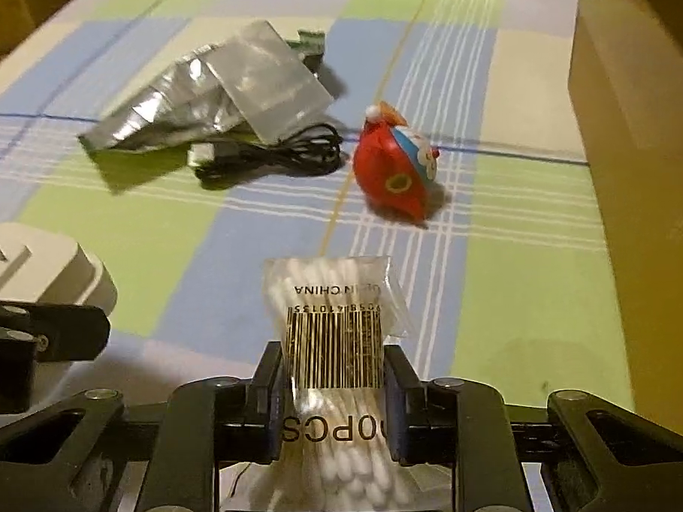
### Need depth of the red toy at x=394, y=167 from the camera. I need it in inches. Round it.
11 in

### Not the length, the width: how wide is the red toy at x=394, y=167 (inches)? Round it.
2 in

